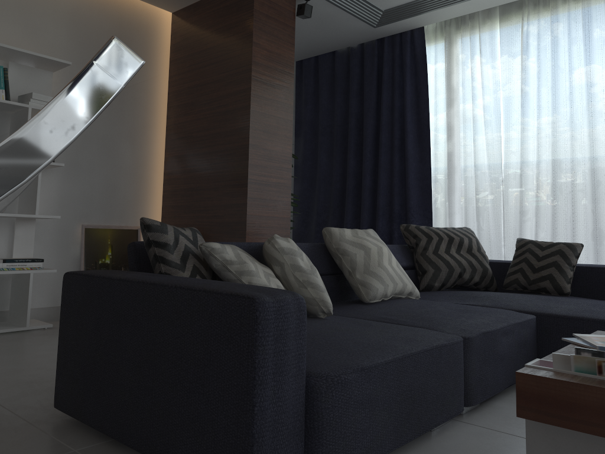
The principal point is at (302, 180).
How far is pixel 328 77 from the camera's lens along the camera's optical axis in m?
5.42

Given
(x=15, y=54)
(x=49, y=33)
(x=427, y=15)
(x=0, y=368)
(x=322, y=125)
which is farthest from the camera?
(x=322, y=125)

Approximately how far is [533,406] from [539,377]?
0.22 ft

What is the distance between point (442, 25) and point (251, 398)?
13.9 ft

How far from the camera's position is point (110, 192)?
163 inches

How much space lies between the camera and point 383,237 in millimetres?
4798

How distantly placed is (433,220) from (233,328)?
3.58m

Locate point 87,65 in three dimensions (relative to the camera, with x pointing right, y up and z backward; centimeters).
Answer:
(-8, 4, -19)

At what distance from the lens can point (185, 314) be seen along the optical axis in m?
1.37

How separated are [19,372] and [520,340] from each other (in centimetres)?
225

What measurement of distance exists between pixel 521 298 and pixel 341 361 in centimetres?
174

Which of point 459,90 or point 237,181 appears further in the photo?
point 459,90

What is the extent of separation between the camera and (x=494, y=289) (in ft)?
11.3

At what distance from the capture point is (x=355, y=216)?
16.6ft

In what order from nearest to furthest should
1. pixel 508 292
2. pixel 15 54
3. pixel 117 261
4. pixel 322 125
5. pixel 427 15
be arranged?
1. pixel 508 292
2. pixel 15 54
3. pixel 117 261
4. pixel 427 15
5. pixel 322 125

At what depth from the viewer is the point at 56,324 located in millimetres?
3624

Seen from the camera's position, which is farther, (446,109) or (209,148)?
(446,109)

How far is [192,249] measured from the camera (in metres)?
1.90

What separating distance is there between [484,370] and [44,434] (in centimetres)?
155

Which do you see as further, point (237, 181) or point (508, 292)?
point (237, 181)

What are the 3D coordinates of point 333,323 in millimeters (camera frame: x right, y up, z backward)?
(116, -533, -1952)

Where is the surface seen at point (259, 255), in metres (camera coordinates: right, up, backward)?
(-0.20, -0.35, -2.40)

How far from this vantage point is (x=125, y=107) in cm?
429
